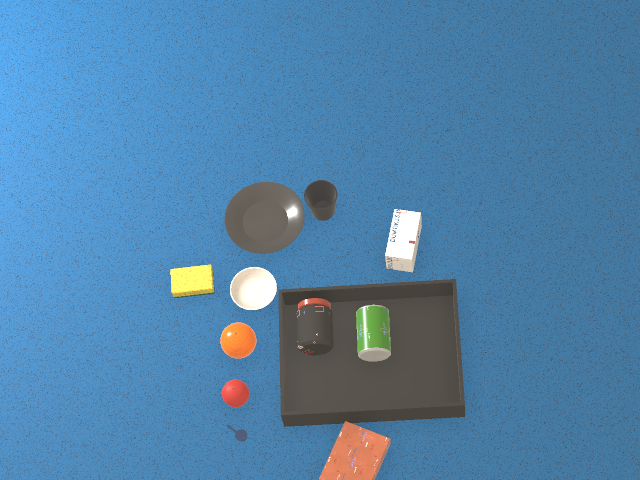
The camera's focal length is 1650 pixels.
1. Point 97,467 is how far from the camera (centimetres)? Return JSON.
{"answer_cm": 365}
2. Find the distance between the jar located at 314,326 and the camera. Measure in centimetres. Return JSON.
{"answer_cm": 366}
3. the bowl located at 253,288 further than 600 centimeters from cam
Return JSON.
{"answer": false}
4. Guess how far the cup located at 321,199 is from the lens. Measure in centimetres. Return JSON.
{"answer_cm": 388}
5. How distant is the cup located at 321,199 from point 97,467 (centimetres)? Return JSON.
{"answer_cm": 81}
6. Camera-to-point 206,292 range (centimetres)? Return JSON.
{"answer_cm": 380}
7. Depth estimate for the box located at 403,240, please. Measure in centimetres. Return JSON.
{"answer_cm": 375}
